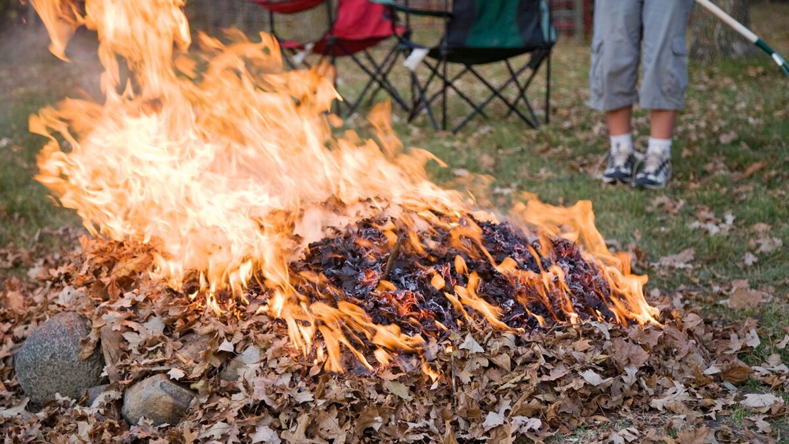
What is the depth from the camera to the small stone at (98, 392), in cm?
285.9
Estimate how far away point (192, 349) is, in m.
2.807
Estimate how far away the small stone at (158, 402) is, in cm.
263.9
